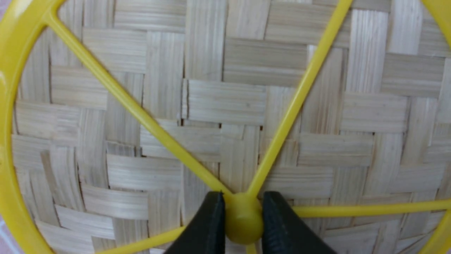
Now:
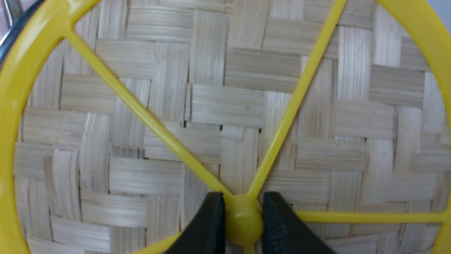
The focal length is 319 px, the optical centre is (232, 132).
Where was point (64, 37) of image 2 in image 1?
moved
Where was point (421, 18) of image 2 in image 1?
out of view
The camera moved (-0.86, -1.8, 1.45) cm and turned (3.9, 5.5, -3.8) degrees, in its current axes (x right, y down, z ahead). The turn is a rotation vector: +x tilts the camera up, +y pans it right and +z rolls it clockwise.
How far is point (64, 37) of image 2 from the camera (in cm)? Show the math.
Match in image 1: it moved, so can't triangulate
Depth by eye ~ 11.0 cm
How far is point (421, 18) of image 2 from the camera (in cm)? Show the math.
Match in image 1: out of view, so can't triangulate
Depth by eye ~ 11.2 cm
